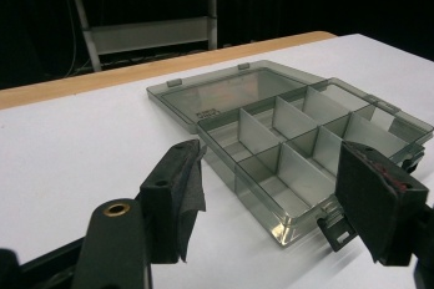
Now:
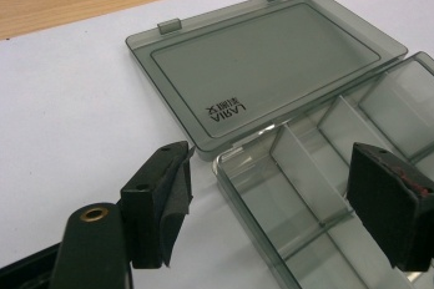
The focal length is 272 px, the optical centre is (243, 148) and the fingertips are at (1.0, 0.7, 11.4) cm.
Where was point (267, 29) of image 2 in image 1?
[239, 82]
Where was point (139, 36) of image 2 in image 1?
[154, 88]
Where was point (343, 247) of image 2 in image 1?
[291, 185]
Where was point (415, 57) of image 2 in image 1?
[331, 82]
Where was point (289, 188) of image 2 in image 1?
[252, 157]
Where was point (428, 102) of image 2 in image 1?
[341, 101]
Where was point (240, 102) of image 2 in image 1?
[217, 110]
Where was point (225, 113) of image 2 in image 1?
[206, 115]
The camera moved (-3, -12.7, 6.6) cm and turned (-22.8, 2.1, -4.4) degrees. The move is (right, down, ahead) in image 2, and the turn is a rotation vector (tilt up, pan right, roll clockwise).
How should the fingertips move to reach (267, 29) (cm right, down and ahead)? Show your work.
Same point in image 1: (239, 82)
Lens distortion: small
With the camera's turn undone = (239, 82) rotated by (22.8, -2.1, 4.4) degrees = (238, -53)
Disparity in y = -53 - 29 = -82 px
Pixels from centre = -53 - 148 = -201 px
Depth = (focal length * move down - pixels from centre * move ahead) / disparity = (272 * (-12.7) - (-201) * 6.6) / (-82) = (-3454.4 - (-1326.6)) / (-82) = -2127.8 / (-82) = 25.9 cm
Right of the camera ~ 2.3 cm
Down from the camera ~ -11.5 cm
Offset = (right, down, depth) - fingertips = (2.3, -11.5, 25.9) - (1.0, 0.7, 11.4) = (1.3, -12.2, 14.5) cm
Would closing now pinch that exact spot? no
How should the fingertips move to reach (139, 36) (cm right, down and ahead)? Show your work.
Same point in image 1: (154, 88)
Lens distortion: small
With the camera's turn undone = (154, 88) rotated by (22.8, -2.1, 4.4) degrees = (134, -56)
Disparity in y = -56 - 36 = -92 px
Pixels from centre = -56 - 148 = -204 px
Depth = (focal length * move down - pixels from centre * move ahead) / disparity = (272 * (-12.7) - (-204) * 6.6) / (-92) = (-3454.4 - (-1346.4)) / (-92) = -2108 / (-92) = 22.9 cm
Right of the camera = (x - centre x) * depth / focal length = (139 - 243) * 22.9 / 272 = -8.8 cm
Down from the camera = (y - centre y) * depth / focal length = (36 - 148) * 22.9 / 272 = -9.4 cm
Offset = (right, down, depth) - fingertips = (-8.8, -9.4, 22.9) - (1.0, 0.7, 11.4) = (-9.8, -10.1, 11.5) cm
Would closing now pinch that exact spot? no
